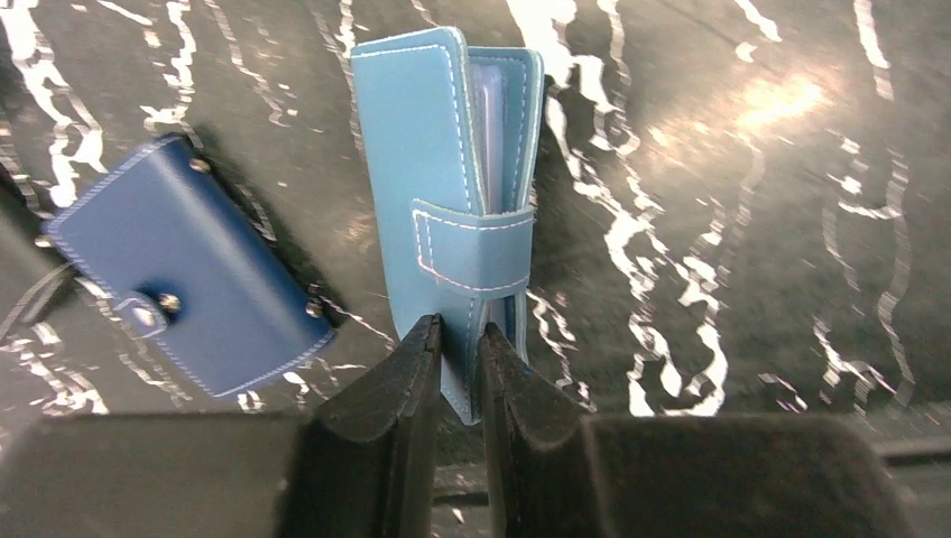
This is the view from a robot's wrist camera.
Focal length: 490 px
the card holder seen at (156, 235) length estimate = 10.2cm
